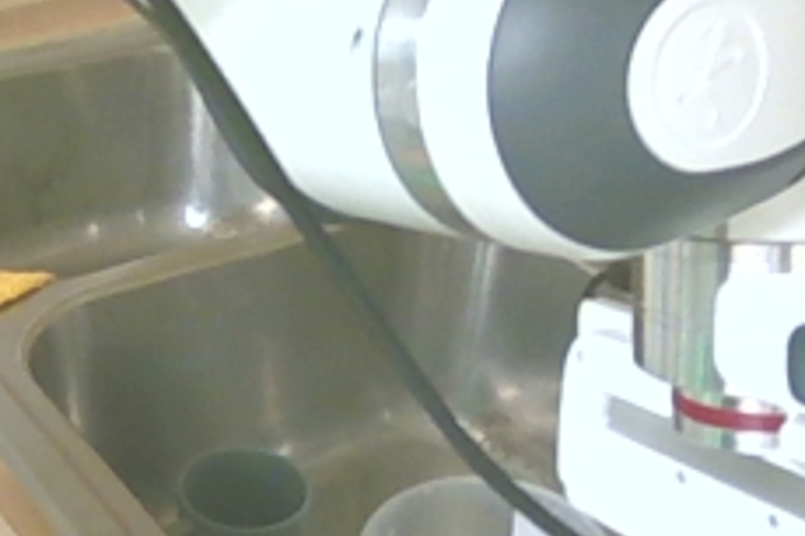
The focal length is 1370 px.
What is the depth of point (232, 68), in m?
0.41
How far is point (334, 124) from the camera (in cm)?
38.1
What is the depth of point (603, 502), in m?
0.51
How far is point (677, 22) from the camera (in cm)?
31.3
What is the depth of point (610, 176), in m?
0.32
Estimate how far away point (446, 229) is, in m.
0.38
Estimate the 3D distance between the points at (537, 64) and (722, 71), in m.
0.05
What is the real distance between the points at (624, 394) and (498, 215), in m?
0.17
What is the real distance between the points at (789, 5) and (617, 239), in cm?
6.6
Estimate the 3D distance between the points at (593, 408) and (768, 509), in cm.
9.5
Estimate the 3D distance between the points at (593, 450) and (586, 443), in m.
0.005
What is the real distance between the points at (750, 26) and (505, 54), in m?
0.06
